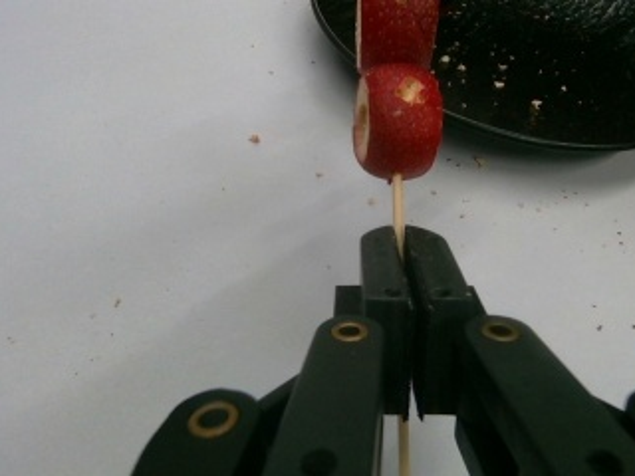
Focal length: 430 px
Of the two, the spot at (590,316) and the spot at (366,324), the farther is the spot at (590,316).
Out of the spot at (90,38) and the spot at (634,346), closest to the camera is the spot at (634,346).
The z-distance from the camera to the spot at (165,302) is 5.4 inches.
